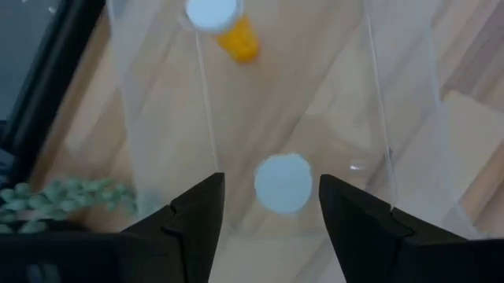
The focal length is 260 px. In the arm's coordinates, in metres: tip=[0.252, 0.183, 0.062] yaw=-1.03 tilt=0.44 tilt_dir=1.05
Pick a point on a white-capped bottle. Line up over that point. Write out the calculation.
White-capped bottle: pixel (283, 182)
Going straight down, the gripper lands at: (278, 187)
Offset right in the picture ≈ 0.002 m
Offset up in the picture ≈ 0.002 m
Picture right, in the arm's axes = (cos(yaw), sin(yaw)) = (cos(-1.03), sin(-1.03)) = (0.515, -0.857)
Picture up, in the arm's axes = (-sin(yaw), cos(yaw)) = (0.857, 0.515)
Move = offset right × picture right + offset up × picture up = 0.002 × (0.515, -0.857) + 0.002 × (0.857, 0.515) = (0.003, -0.001) m
New position = tip + move = (0.252, 0.183) + (0.003, -0.001) = (0.255, 0.182) m
Distance to move = √(0.003² + (-0.001)²) = 0.003 m
Lined up before the move (within 0.02 m)? 0.003 < 0.02, so yes
